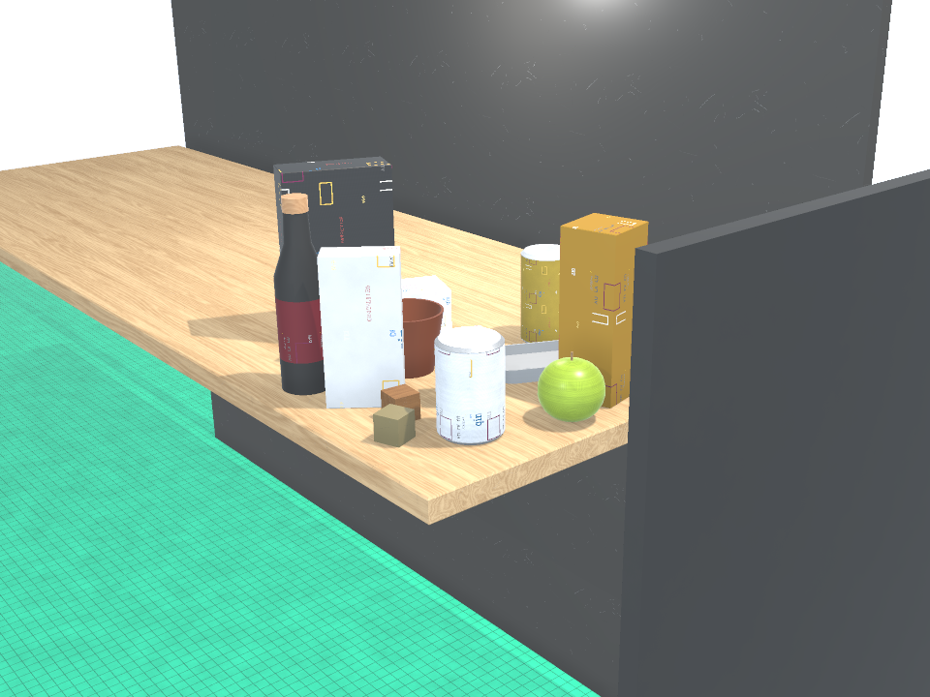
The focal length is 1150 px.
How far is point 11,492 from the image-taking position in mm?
2869

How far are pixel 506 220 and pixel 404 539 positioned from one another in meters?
0.845

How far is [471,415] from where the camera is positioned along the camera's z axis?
3.939 ft

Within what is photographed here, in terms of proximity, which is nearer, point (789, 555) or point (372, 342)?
point (789, 555)

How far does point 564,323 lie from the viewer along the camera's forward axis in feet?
4.281

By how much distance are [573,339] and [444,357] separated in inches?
7.27

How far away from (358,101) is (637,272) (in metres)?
1.529

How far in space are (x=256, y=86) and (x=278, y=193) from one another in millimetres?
1153

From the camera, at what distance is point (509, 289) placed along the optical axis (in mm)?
1716

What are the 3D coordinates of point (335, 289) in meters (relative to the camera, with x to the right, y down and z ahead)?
(-0.142, -0.064, 1.262)

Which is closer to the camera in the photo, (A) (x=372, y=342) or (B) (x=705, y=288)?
(B) (x=705, y=288)

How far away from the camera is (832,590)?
3.547 feet

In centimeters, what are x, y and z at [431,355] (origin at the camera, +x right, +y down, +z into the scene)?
(-4.1, 0.9, 139.6)

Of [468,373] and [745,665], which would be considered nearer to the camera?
[745,665]

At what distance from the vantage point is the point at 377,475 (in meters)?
1.171

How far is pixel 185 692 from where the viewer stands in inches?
83.35

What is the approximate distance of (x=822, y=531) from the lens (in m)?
1.039
